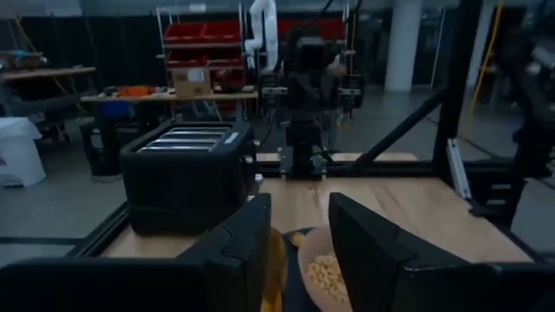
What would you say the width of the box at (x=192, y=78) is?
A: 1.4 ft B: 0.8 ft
B
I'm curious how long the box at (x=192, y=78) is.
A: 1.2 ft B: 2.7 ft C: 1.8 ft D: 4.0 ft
A
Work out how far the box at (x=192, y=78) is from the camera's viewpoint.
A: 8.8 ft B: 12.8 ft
A
